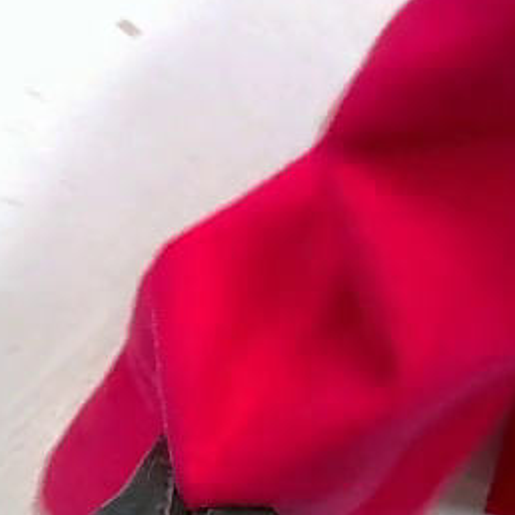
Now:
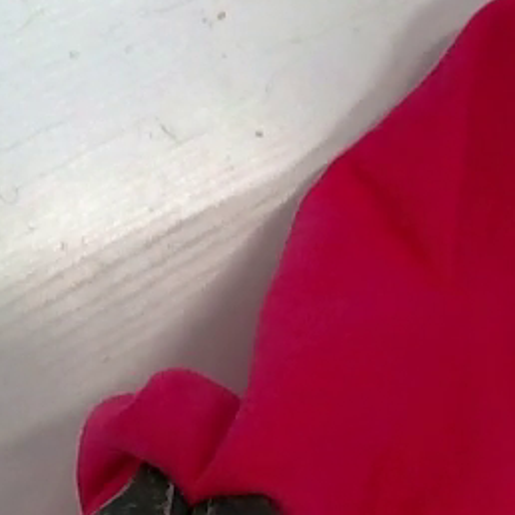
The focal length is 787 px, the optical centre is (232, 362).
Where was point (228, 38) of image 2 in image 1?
[24, 129]
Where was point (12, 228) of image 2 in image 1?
out of view
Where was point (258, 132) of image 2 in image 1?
[61, 177]
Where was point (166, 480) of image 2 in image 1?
on the gripper
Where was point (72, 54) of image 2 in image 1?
out of view
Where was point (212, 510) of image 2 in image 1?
on the gripper
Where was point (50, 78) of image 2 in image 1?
out of view
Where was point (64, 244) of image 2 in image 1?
out of view
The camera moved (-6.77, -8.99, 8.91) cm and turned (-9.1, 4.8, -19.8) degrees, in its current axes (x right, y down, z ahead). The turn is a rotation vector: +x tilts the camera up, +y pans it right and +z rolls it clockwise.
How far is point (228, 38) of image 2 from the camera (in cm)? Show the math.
Match in image 1: (24, 129)
Lens distortion: small
Corrected for the turn = (24, 129) rotated by (9.1, -4.8, 19.8) degrees = (59, -96)
Parallax in x = 59 - 228 = -169 px
Pixels from centre = 59 - 232 = -173 px
Depth = (focal length * move right - pixels from centre * move ahead) / parallax = (787 * (-6.77) - (-173) * 8.91) / (-169) = (-5327.99 - (-1541.43)) / (-169) = -3786.56 / (-169) = 22.4 cm
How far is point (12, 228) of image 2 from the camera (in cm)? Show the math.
Match in image 1: out of view, so can't triangulate
Estimated depth ≈ 20.6 cm
